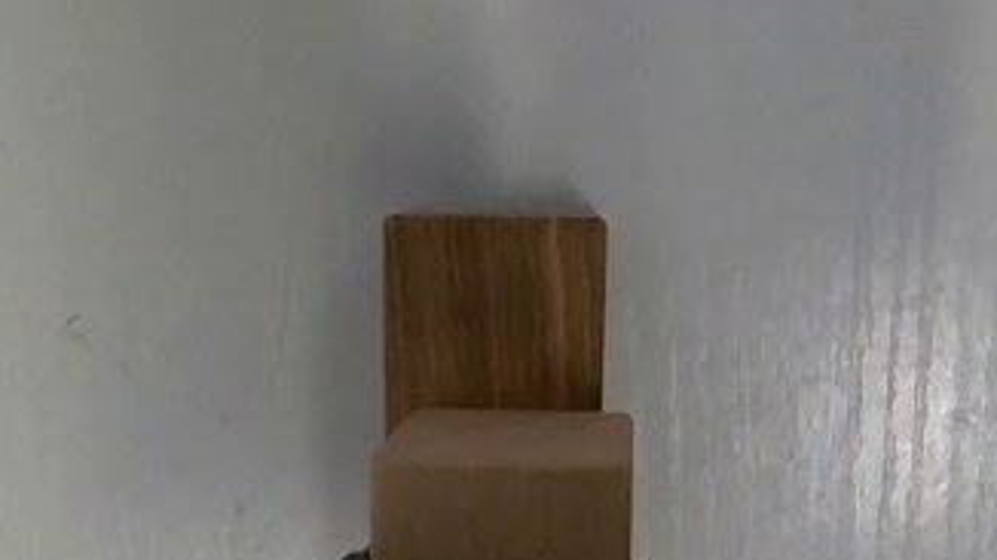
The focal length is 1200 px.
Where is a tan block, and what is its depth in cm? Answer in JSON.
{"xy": [500, 503], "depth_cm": 13.7}
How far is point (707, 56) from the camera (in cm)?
16.5
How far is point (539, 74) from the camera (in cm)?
16.6
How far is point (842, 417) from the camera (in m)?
0.18
